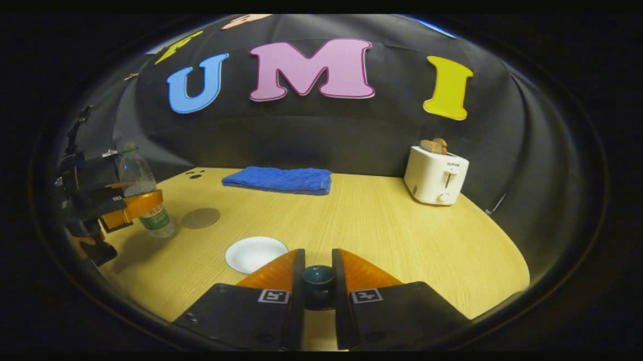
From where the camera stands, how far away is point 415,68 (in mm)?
373

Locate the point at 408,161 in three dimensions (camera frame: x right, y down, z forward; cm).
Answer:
(29.9, -7.5, 55.4)

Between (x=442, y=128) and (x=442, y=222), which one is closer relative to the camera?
(x=442, y=222)

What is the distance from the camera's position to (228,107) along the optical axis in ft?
1.674

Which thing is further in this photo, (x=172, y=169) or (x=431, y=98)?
(x=172, y=169)

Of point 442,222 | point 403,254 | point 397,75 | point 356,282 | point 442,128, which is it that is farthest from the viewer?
point 442,128

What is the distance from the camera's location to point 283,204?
0.415m

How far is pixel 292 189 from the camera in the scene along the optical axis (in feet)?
1.556

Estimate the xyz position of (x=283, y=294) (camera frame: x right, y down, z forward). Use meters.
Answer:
(-0.017, 0.061, 0.066)

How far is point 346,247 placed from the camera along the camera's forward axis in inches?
10.86

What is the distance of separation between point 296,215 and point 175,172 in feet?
2.165

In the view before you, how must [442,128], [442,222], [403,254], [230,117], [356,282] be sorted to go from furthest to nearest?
[230,117] > [442,128] > [442,222] > [403,254] > [356,282]

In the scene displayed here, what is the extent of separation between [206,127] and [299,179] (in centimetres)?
44.9

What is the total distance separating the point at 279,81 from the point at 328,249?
1.741 ft

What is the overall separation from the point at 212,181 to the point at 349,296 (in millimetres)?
614

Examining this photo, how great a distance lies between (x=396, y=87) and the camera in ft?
1.400

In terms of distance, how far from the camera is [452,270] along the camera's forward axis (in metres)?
0.192

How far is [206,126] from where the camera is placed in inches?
21.86

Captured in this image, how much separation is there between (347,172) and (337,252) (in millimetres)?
504

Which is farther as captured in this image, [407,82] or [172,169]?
[172,169]

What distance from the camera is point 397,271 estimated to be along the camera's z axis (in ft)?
0.698

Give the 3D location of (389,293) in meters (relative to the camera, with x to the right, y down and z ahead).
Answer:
(0.033, 0.061, 0.064)

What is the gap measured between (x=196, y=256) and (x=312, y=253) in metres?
0.201
